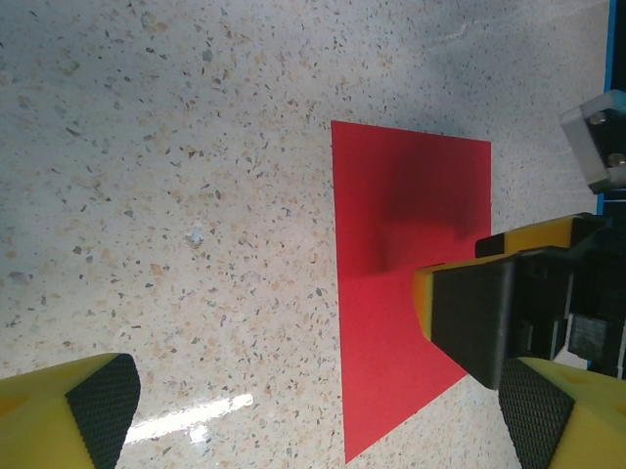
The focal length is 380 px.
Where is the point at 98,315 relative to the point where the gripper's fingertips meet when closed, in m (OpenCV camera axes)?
(-0.073, -0.007, 0.034)

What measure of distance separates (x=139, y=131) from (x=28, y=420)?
9.9 centimetres

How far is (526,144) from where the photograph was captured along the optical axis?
0.374 meters

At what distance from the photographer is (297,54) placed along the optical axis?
0.178m

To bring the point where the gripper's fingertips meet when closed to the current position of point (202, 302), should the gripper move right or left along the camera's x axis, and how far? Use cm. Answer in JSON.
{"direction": "left", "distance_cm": 4.5}

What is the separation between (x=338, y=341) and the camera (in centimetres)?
20.6

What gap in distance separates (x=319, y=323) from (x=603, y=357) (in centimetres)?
12.1

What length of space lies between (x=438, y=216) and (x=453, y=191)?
1.06 inches

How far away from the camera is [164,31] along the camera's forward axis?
0.449ft

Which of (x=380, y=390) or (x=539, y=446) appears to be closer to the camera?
(x=539, y=446)

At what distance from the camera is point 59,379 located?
2.96 inches

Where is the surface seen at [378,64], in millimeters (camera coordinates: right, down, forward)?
(37, -97, 217)

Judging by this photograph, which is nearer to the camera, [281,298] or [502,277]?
[502,277]

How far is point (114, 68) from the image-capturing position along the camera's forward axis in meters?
0.127

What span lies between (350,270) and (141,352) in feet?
0.370

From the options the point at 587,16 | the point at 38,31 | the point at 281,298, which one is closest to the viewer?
the point at 38,31

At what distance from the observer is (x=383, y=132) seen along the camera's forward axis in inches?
8.80

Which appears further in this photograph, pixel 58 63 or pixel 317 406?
pixel 317 406

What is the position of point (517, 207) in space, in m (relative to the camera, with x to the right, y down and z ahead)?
(0.199, -0.026, 0.367)

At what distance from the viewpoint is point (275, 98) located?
0.561 feet

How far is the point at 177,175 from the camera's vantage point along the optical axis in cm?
14.3

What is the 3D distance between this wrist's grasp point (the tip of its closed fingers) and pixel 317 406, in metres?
0.118

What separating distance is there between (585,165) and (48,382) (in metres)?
0.206

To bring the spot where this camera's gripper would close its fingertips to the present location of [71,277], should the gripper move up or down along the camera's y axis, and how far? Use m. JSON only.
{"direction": "up", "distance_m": 0.020}

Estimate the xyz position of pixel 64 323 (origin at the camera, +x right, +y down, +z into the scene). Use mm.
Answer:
(-79, 29, 120)

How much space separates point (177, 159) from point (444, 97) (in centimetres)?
20.3

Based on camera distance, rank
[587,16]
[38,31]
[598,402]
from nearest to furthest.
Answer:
[598,402], [38,31], [587,16]
